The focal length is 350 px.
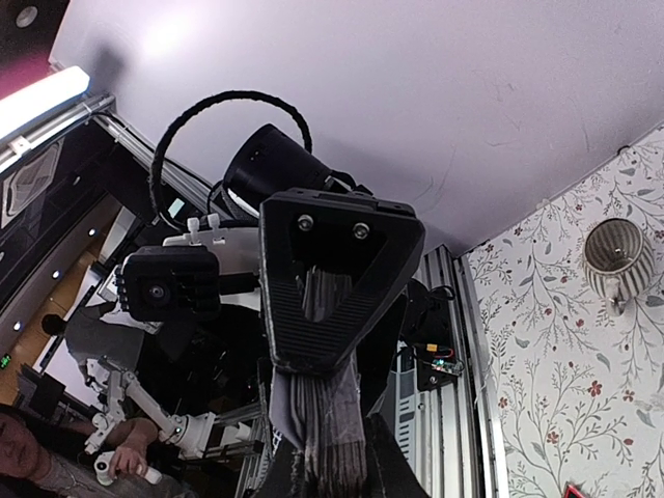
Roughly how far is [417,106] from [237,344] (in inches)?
114.95

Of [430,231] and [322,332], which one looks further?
[430,231]

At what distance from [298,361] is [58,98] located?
2.121 feet

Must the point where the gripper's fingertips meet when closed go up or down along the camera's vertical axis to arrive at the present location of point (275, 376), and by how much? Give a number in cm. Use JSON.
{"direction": "up", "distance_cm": 1.9}

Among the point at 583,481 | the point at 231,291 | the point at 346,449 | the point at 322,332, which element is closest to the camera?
the point at 346,449

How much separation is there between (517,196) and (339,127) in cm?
37.1

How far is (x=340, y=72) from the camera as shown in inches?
21.27

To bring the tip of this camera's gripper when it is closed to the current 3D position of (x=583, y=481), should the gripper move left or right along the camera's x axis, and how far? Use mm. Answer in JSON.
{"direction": "right", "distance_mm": 270}

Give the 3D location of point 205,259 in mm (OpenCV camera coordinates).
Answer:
(-61, 6, 161)

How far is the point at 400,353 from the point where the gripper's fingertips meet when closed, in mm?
553

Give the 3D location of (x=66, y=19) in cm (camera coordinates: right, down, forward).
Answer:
(-55.7, -47.6, 48.3)

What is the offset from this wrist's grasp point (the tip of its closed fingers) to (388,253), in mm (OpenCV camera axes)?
(17, -50, 26)

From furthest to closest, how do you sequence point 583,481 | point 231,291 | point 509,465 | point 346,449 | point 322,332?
point 509,465 > point 583,481 > point 231,291 > point 322,332 > point 346,449

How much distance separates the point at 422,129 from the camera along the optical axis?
0.58m

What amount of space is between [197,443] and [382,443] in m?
1.04

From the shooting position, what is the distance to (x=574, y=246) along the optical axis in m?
0.47

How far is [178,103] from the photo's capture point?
23.60 inches

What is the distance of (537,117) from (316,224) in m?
0.59

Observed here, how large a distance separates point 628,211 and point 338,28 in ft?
1.77

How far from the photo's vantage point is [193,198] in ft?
2.26

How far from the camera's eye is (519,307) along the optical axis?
1.599 feet

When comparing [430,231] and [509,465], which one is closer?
[509,465]

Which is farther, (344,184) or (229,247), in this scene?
(344,184)

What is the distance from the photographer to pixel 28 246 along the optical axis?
3.73m

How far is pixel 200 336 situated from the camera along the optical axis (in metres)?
3.26

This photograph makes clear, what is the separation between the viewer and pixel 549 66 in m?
0.47

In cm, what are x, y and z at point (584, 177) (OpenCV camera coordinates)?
(48.2, -13.3, 55.3)
